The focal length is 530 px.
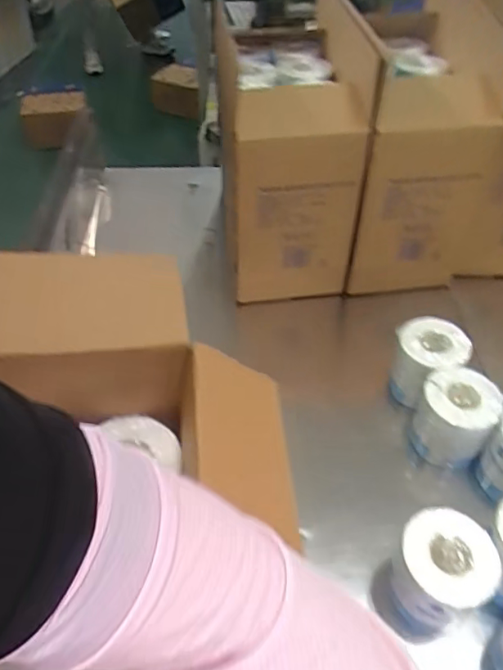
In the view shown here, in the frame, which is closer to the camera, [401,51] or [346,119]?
[346,119]

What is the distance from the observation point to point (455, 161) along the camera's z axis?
812mm

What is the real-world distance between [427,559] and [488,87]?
723mm

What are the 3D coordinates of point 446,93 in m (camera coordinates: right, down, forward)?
(0.322, -0.399, 0.863)

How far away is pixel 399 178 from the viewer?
81.1cm

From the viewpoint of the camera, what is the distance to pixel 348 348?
41.93 inches

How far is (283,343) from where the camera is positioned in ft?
3.453

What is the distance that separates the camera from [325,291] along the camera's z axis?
985mm

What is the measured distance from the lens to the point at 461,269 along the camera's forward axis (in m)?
0.992

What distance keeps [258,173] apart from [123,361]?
40.9 centimetres

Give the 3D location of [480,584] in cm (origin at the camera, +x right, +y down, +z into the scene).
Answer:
(23.3, 25.3, 54.3)

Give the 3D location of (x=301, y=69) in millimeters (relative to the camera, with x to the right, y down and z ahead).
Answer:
(85, -454, 893)

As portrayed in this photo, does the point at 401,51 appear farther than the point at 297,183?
Yes

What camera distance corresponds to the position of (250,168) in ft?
2.521

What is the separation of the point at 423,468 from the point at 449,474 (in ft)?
0.119

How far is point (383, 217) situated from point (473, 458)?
399mm

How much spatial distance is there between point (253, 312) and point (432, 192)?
1.231 feet

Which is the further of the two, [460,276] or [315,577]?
[460,276]

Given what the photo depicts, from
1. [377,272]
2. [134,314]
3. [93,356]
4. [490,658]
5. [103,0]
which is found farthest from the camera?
[103,0]

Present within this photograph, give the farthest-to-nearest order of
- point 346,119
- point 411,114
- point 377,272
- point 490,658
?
point 377,272, point 411,114, point 346,119, point 490,658

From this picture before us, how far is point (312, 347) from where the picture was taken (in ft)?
3.476

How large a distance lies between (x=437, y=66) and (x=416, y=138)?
0.966 ft

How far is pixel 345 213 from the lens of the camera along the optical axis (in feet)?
2.815
